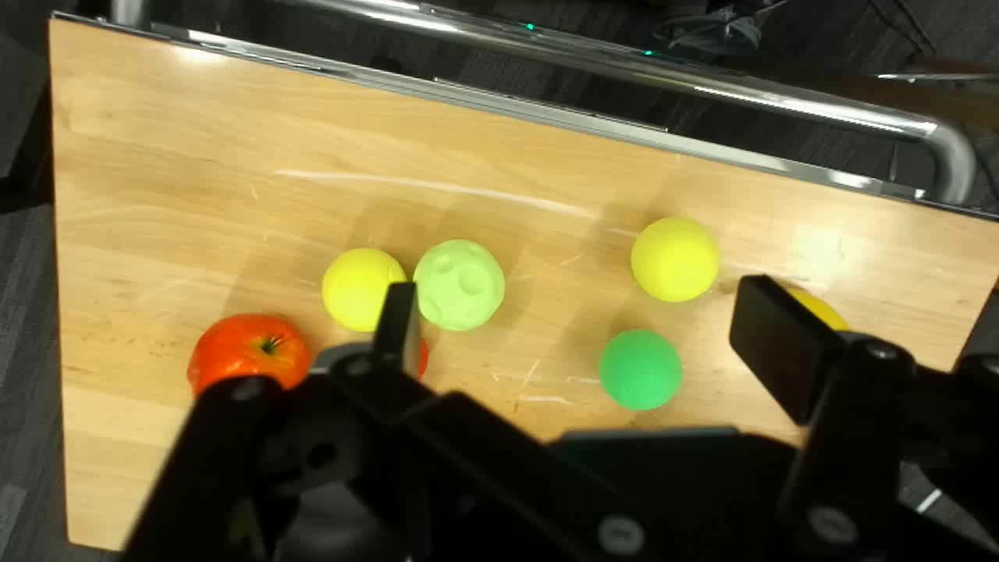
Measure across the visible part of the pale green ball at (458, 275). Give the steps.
Physical size ≈ 6.5 cm
Endpoints: (451, 239), (469, 330)
Size in pixels = √((469 − 451)² + (330 − 239)²) = 93 px
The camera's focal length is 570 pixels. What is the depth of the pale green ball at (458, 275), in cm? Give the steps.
Depth = focal length × physical size ÷ size in pixels = 570 × 6.5 ÷ 93 = 39.8 cm
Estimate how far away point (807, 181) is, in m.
0.409
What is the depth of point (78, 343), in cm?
47.8
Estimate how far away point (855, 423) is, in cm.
8.6
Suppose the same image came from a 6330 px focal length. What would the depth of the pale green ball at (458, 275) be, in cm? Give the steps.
Depth = focal length × physical size ÷ size in pixels = 6330 × 6.5 ÷ 93 = 442.4 cm
